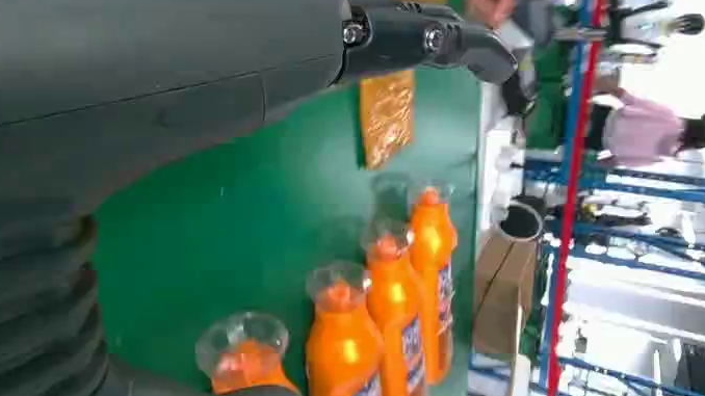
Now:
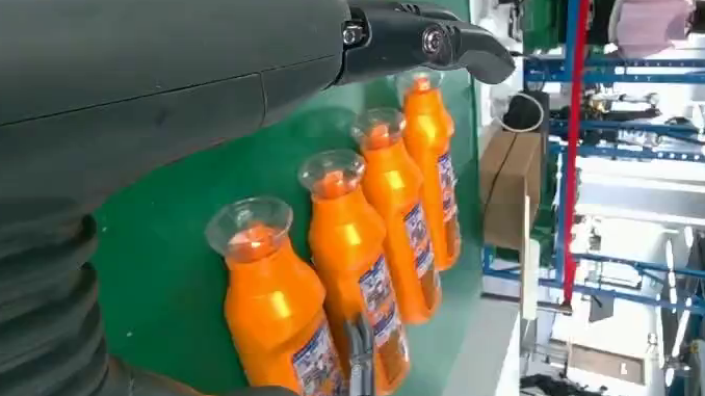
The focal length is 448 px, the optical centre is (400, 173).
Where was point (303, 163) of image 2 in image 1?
[312, 273]
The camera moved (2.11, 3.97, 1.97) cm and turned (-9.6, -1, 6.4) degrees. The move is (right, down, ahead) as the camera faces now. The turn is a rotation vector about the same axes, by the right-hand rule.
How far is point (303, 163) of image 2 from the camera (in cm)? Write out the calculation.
Same point in image 1: (312, 273)
Lens distortion: small
Without the rotation = (312, 273) rotated by (9.6, 1, -6.4) degrees = (329, 205)
Parallax in y = 205 − 163 = 42 px
Pixels from centre = 205 − 173 = 32 px
Depth = (focal length × move down − pixels from centre × move ahead) ÷ parallax = (448 × 3.97 − 32 × 1.97) ÷ 42 = (1778.56 − 63.04) ÷ 42 = 1715.52 ÷ 42 = 40.8 cm
